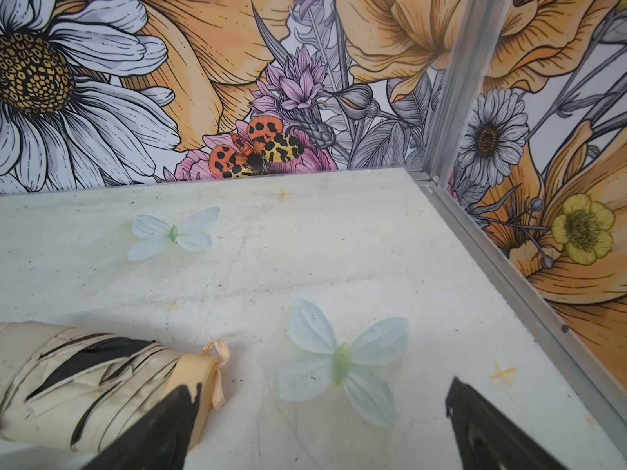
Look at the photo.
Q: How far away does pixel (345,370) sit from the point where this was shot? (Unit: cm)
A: 20.3
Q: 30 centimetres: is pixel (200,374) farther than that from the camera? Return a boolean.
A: false
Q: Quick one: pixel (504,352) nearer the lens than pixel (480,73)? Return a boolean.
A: true
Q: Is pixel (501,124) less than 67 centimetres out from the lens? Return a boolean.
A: true
